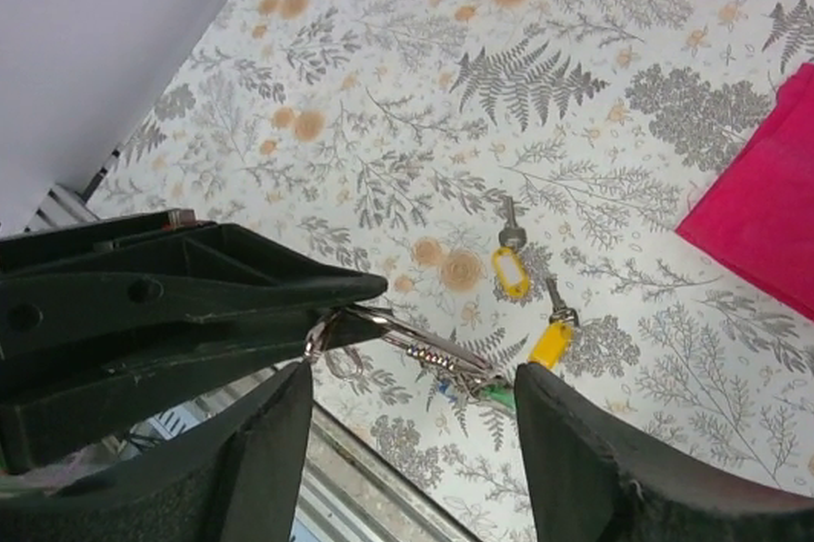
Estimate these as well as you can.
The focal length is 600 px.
Query: Is the red cloth at <800, 216> closest to the left or right edge of the photo?
Options: left | right
Result: right
Query: Moving the yellow-headed key at <553, 343> away from the photo's centre by pulling: which side is the puller on, right or left?
Options: left | right
Result: right
